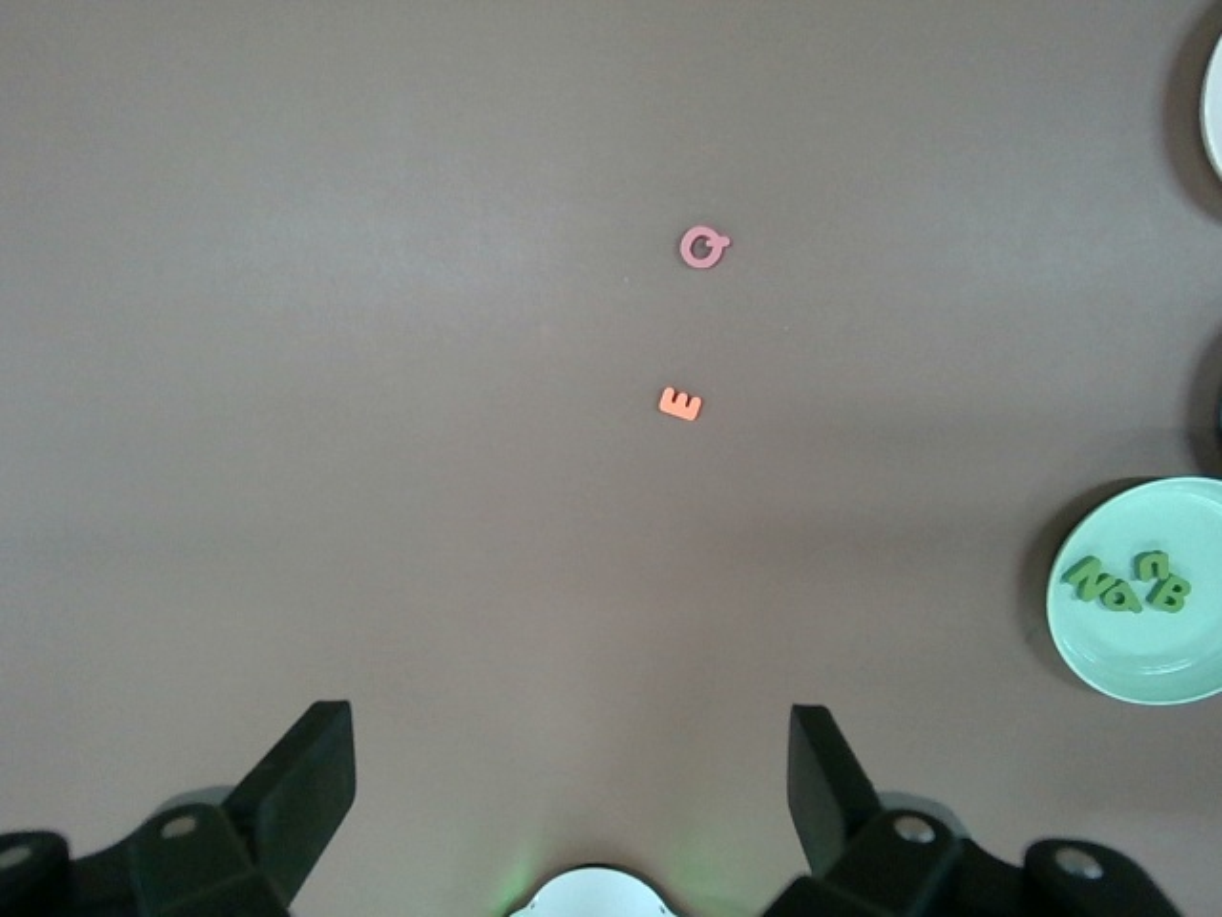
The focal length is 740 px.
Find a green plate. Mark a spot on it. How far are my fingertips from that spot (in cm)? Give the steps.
Where the fingertips would meet: at (570, 746), depth ≈ 16.4 cm
Green plate: at (1165, 658), depth ≈ 63.8 cm
Forward = object depth - fingertip depth = 63.8 - 16.4 = 47.4 cm
Right of the fingertips ≈ 48.7 cm
Down from the fingertips ≈ 10.4 cm
Distance = √(forward² + right² + down²) = √(47.4² + 48.7² + 10.4²) = 68.8 cm
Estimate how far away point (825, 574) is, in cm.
64.5
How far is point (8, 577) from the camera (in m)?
0.690
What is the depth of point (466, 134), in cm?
59.0
